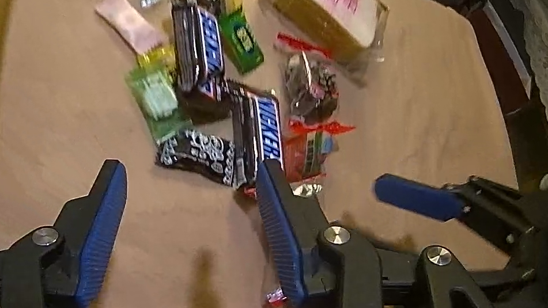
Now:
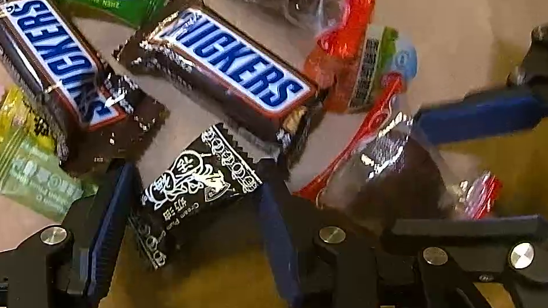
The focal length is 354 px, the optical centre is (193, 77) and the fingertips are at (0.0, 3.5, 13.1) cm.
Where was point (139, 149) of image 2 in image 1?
[207, 118]
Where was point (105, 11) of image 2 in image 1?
[234, 50]
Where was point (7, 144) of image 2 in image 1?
[149, 66]
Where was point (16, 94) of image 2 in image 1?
[173, 49]
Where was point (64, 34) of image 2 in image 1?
[217, 44]
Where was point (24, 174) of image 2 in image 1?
[149, 85]
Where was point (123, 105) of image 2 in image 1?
[217, 94]
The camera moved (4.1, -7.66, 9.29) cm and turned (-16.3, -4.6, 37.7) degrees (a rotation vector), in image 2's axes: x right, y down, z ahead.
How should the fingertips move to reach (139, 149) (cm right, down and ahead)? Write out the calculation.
Same point in image 1: (207, 118)
Lens distortion: small
Corrected for the turn = (207, 118) rotated by (16.3, 4.6, -37.7) degrees = (224, -3)
Disparity in y = -3 - 149 = -152 px
Pixels from centre = -3 - 77 = -80 px
Depth = (focal length * move down - pixels from centre * move ahead) / disparity = (354 * (-7.66) - (-80) * 9.29) / (-152) = (-2711.64 - (-743.2)) / (-152) = -1968.44 / (-152) = 13.0 cm
Right of the camera = (x - centre x) * depth / focal length = (139 - 193) * 13.0 / 354 = -2.0 cm
Down from the camera = (y - centre y) * depth / focal length = (149 - 77) * 13.0 / 354 = 2.6 cm
From the fingertips = (right, down, depth) - fingertips = (-2.0, 2.6, 13.0) - (0.0, 3.5, 13.1) = (-2.0, -0.9, -0.1) cm
If I closed now, would that point be between the fingertips? maybe
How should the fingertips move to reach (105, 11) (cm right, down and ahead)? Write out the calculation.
Same point in image 1: (234, 50)
Lens distortion: small
Corrected for the turn = (234, 50) rotated by (16.3, 4.6, -37.7) degrees = (204, -81)
Disparity in x = 204 - 105 = 99 px
Pixels from centre = 204 - 193 = 11 px
Depth = (focal length * move right - pixels from centre * move ahead) / disparity = (354 * 4.1 - 11 * 9.29) / 99 = (1451.4 - 102.19) / 99 = 1349.21 / 99 = 13.6 cm
Right of the camera = (x - centre x) * depth / focal length = (105 - 193) * 13.6 / 354 = -3.4 cm
Down from the camera = (y - centre y) * depth / focal length = (11 - 77) * 13.6 / 354 = -2.5 cm
From the fingertips = (right, down, depth) - fingertips = (-3.4, -2.5, 13.6) - (0.0, 3.5, 13.1) = (-3.4, -6.0, 0.5) cm
If I closed now, would that point be between the fingertips? no
